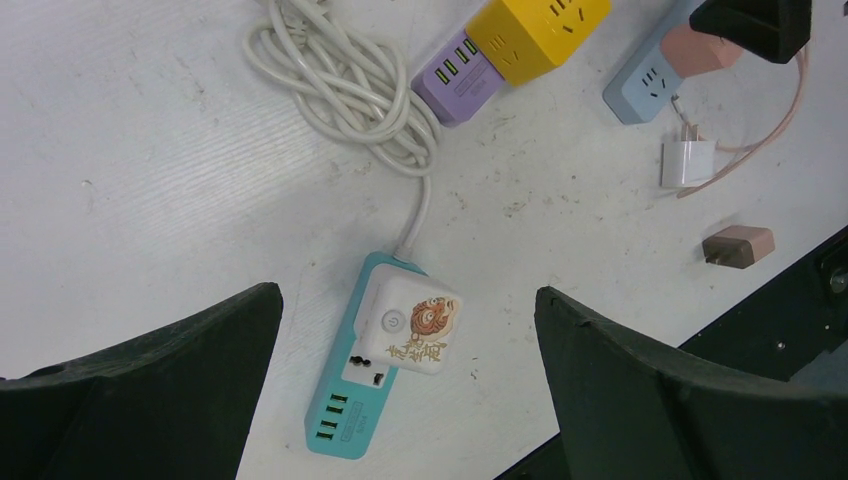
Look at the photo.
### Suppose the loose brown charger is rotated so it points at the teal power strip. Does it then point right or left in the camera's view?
left

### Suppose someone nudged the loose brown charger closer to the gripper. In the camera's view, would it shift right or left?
left

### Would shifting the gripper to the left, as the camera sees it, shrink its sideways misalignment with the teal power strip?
yes

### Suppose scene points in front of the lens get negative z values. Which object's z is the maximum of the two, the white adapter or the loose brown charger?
the white adapter

